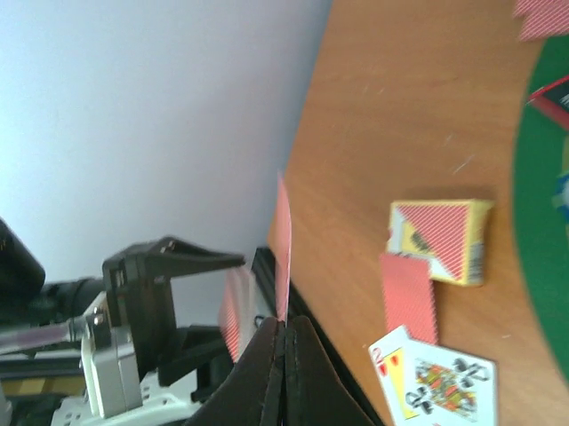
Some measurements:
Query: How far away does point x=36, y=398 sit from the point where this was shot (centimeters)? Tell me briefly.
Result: It's roughly 43.1cm from the lens.
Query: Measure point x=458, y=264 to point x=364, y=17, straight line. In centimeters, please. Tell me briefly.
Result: approx 36.5cm
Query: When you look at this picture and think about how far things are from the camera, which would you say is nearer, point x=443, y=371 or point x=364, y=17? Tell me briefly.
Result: Point x=443, y=371 is closer to the camera.
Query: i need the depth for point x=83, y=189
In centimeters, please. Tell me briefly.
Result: Maybe 58.5cm.
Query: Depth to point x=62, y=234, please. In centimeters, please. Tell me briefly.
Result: 60.1cm from the camera.
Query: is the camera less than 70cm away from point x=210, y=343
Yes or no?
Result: yes
